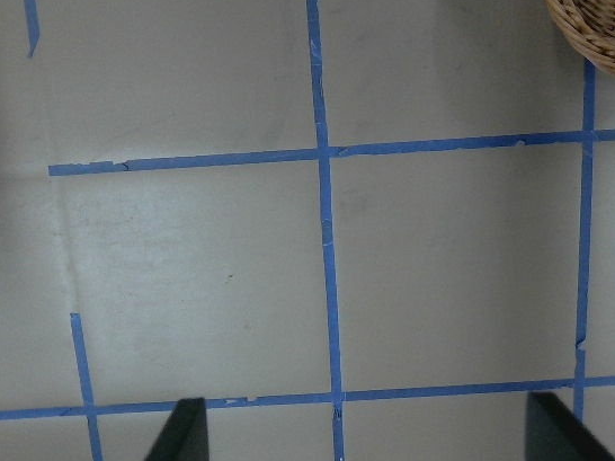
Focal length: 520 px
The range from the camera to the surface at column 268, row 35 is 17.6 inches.
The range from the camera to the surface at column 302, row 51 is 17.7 inches.
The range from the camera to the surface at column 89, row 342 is 20.1 inches.
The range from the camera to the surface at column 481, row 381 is 19.9 inches.
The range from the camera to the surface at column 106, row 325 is 19.9 inches.
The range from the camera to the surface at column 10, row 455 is 21.2 inches.
